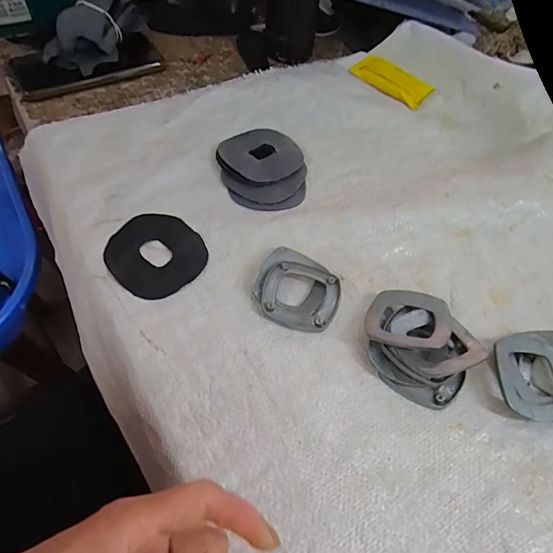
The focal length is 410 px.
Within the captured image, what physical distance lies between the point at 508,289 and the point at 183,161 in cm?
33.4

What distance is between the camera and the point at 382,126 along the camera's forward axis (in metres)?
0.482

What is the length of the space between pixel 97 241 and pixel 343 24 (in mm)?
494

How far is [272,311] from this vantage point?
331 mm

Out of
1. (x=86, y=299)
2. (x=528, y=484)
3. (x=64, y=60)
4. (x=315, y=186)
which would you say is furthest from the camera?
(x=64, y=60)

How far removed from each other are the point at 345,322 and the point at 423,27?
1.454 ft

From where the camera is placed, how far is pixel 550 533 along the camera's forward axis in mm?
264

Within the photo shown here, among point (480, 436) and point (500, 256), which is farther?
point (500, 256)

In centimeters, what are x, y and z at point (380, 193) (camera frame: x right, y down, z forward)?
(10.5, -8.4, 41.6)

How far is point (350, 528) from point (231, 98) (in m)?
0.439

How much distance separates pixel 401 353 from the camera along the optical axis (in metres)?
0.300

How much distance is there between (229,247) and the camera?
371mm

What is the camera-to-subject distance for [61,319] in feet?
3.648

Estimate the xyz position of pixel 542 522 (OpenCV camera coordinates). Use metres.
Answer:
(0.172, 0.159, 0.267)

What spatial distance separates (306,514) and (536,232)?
335mm

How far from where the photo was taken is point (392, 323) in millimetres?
318

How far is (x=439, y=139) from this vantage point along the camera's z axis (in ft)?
1.560

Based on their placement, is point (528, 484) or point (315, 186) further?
point (315, 186)

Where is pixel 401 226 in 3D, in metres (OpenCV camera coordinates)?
(0.118, -0.047, 0.389)

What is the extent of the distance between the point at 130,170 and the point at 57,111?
0.441 feet

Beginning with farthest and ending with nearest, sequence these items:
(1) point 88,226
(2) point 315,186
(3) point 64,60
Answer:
(3) point 64,60 → (2) point 315,186 → (1) point 88,226

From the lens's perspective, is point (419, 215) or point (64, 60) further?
point (64, 60)

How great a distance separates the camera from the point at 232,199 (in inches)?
15.72
